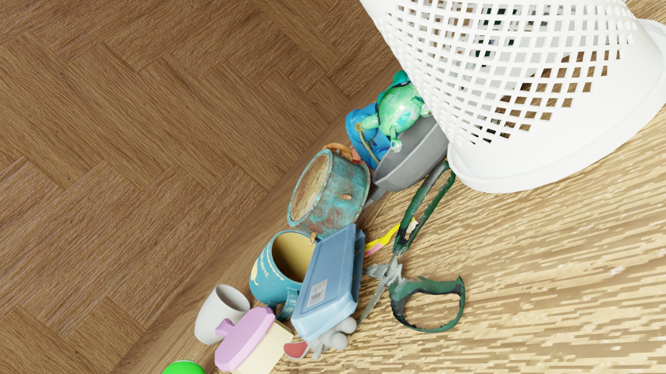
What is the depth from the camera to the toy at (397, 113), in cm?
69.5
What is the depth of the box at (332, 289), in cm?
50.2
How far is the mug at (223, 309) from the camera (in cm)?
85.0
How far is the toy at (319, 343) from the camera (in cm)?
45.7
